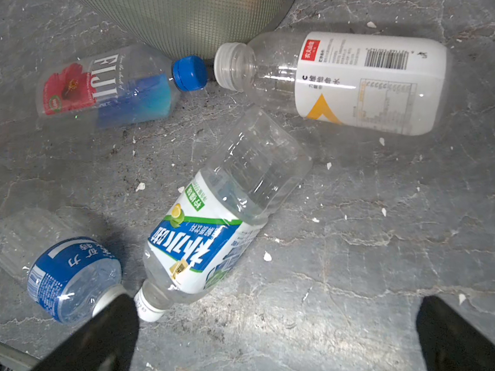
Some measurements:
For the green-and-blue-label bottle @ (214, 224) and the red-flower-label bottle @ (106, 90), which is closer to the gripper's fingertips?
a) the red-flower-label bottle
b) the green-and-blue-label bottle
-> b)
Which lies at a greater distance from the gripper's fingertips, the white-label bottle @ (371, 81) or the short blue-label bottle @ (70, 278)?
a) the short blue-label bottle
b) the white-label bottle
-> a)
